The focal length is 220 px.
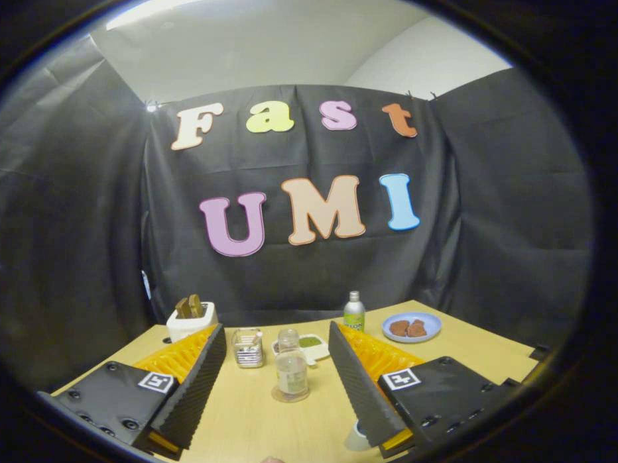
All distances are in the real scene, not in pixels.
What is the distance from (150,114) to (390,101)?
150.6 centimetres

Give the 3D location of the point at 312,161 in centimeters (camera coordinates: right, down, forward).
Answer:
(2.4, -38.6, 100.3)

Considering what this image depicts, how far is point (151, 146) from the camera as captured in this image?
0.837m

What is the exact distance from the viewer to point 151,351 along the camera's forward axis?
0.463 meters

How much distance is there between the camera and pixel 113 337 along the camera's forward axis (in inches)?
16.17

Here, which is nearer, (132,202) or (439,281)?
(132,202)

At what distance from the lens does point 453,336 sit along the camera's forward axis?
47.5 cm

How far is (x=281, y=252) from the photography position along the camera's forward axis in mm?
928

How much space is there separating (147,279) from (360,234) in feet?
3.368

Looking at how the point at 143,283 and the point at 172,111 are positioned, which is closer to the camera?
the point at 143,283

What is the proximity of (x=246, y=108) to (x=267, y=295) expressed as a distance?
3.690ft

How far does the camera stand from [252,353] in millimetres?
457

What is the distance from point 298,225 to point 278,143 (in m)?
0.483

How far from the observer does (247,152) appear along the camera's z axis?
961 mm

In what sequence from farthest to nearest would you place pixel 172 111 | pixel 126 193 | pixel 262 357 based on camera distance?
1. pixel 172 111
2. pixel 126 193
3. pixel 262 357

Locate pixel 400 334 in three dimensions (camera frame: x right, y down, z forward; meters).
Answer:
(0.289, 0.350, 0.552)

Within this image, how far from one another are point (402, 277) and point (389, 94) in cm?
136.0

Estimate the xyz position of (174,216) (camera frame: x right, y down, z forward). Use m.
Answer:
(-0.609, -0.088, 0.857)

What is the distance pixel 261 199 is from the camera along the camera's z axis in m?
0.938

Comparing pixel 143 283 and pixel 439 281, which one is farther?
pixel 439 281

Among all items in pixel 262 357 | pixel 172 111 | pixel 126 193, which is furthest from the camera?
pixel 172 111

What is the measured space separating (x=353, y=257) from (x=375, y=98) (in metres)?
1.171

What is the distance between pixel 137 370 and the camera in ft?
0.161
